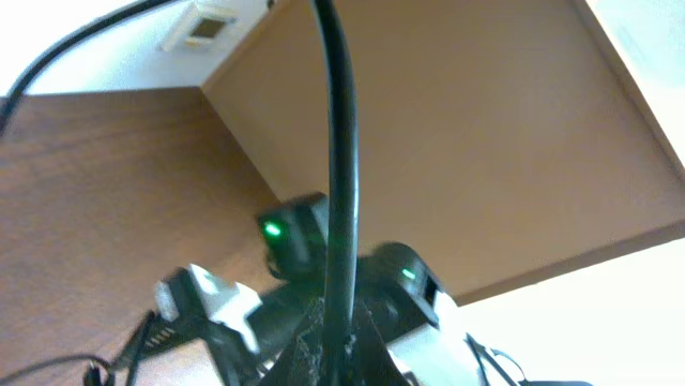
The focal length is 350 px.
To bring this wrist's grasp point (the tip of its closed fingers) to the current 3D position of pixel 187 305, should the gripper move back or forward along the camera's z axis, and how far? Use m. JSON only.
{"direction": "forward", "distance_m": 0.139}

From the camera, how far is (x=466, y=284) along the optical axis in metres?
0.856

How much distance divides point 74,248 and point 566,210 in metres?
0.891

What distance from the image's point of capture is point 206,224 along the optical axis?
28.98 inches

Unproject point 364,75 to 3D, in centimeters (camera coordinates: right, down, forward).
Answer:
(4.8, -26.7, 78.7)

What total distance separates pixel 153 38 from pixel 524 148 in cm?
75.4

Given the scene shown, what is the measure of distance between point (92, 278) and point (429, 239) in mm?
679

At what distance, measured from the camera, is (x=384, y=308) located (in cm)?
27.5

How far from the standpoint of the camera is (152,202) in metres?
0.662

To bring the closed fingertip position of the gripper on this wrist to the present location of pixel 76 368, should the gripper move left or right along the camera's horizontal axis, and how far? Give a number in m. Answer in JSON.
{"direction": "left", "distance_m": 0.351}

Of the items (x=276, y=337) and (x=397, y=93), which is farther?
(x=397, y=93)

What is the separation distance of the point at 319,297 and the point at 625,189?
669mm

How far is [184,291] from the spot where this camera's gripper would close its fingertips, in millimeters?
185

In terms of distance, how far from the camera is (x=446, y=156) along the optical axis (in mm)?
774

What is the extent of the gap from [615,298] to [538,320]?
16.27 inches

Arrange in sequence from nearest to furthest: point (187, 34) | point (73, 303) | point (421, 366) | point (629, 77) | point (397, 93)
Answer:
point (421, 366) < point (73, 303) < point (629, 77) < point (187, 34) < point (397, 93)

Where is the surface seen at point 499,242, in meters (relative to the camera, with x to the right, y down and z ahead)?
(0.356, 0.112, 0.791)

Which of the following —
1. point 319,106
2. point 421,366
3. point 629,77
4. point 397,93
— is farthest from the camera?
point 319,106

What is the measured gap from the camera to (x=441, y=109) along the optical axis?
747mm

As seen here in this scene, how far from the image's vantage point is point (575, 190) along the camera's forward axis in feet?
2.280

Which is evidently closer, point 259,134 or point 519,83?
point 519,83

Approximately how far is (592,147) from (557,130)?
0.071 m

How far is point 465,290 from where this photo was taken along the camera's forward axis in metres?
0.861

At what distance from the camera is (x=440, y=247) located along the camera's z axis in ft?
2.788

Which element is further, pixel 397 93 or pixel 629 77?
pixel 397 93

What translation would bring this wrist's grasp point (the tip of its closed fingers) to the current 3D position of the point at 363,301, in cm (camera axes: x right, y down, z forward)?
(1.7, 5.2, 18.0)

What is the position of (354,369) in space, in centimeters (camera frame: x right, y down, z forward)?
(0.2, 3.2, 6.3)
